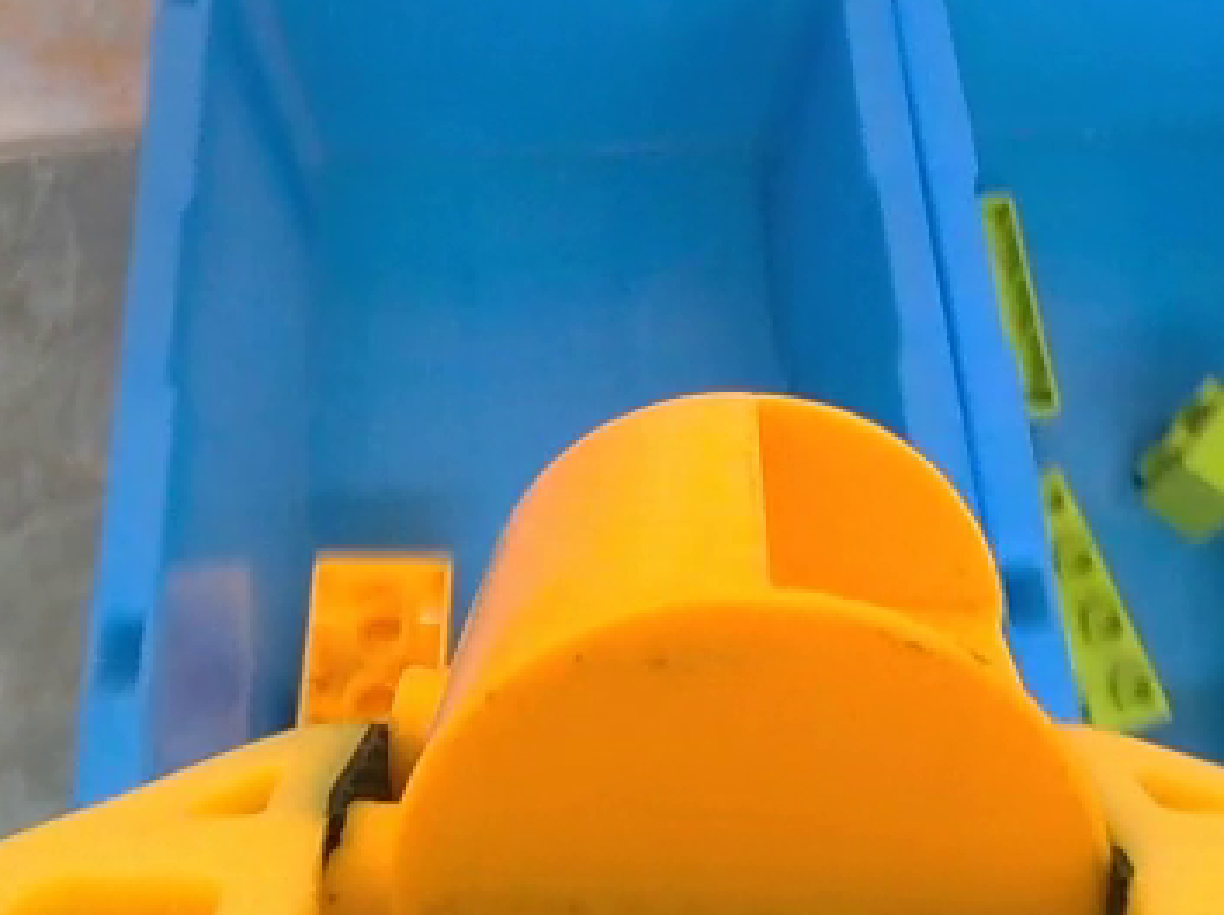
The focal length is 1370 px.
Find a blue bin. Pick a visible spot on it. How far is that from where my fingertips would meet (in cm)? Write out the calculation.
Where the fingertips would meet: at (704, 802), depth ≈ 9.4 cm
Blue bin: at (532, 129), depth ≈ 37.9 cm
Forward = object depth - fingertip depth = 37.9 - 9.4 = 28.5 cm
Right of the fingertips ≈ -4.4 cm
Down from the fingertips ≈ -8.1 cm
Total distance = √(forward² + right² + down²) = √(28.5² + (-4.4)² + (-8.1)²) = 30.0 cm
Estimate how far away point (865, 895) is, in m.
0.068
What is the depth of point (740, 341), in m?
0.372
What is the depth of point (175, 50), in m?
0.272
